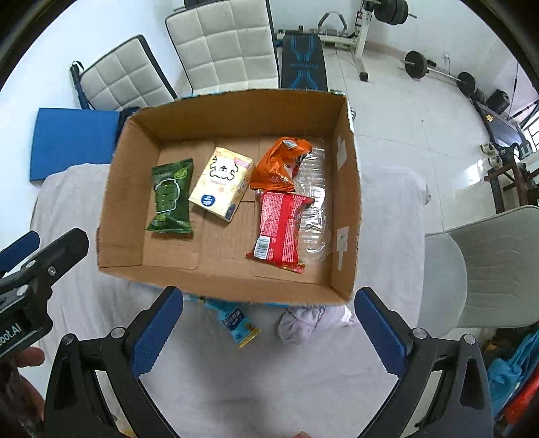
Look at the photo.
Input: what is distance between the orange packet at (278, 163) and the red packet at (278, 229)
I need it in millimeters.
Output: About 91 millimeters
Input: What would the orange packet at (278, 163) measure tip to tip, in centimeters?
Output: About 8 centimeters
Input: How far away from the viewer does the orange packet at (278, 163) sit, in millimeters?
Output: About 279 millimeters
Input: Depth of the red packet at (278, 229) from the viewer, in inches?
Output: About 11 inches
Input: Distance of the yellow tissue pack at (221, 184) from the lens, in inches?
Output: About 11 inches
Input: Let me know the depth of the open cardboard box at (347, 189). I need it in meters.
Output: About 0.24 meters
